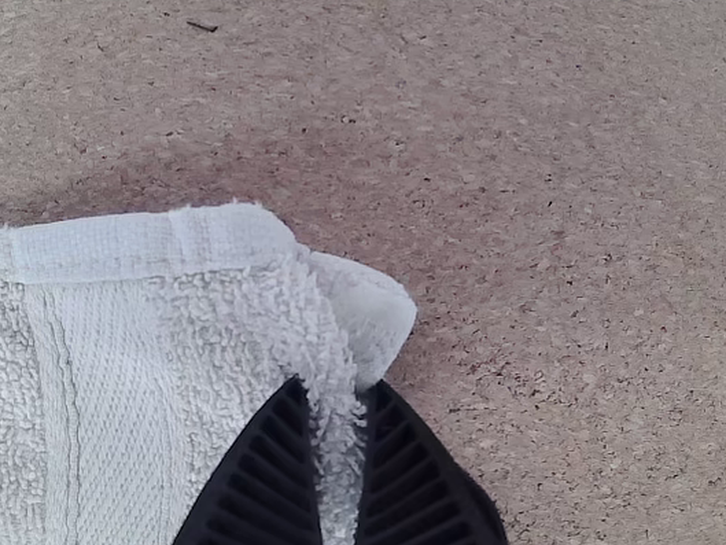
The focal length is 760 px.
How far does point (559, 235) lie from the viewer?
0.131 metres

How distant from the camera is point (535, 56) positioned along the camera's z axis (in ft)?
0.435

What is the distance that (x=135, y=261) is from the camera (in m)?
0.123

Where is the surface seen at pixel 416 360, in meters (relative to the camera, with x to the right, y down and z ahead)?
(0.009, 0.015, 0.128)

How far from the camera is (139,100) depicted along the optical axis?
5.04 inches

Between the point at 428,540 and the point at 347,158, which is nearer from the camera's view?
the point at 428,540

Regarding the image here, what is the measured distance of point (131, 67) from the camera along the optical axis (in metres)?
0.128

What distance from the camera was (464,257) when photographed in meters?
0.129

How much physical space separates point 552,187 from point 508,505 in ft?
0.188

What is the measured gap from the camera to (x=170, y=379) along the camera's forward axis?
12.6 cm

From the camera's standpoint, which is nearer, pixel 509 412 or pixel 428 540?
pixel 428 540

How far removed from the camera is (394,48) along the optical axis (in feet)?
0.430

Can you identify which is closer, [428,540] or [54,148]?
[428,540]

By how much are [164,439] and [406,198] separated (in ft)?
0.195

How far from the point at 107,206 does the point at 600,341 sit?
9.1 cm

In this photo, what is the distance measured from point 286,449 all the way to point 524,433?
0.042m

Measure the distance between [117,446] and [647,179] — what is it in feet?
0.356

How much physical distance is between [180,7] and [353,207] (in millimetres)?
51

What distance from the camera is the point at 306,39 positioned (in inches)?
5.13

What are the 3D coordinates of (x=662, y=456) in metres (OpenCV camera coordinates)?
(0.057, 0.034, 0.129)

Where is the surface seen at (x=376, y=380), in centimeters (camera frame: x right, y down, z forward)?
(0.2, 1.8, 12.6)
